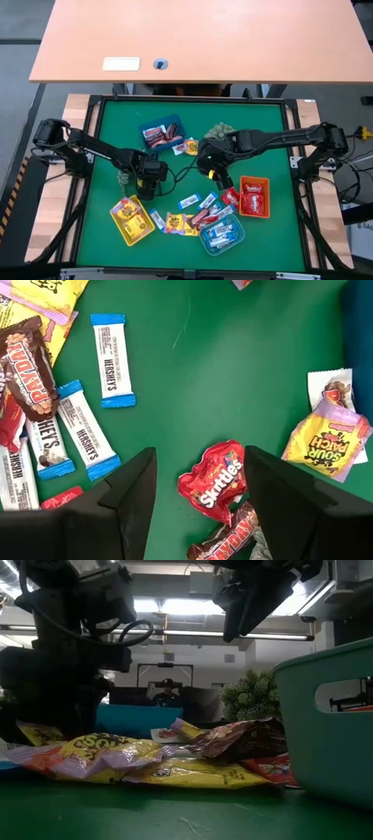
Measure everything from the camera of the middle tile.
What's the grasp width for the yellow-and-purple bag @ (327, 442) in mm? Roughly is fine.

64 mm

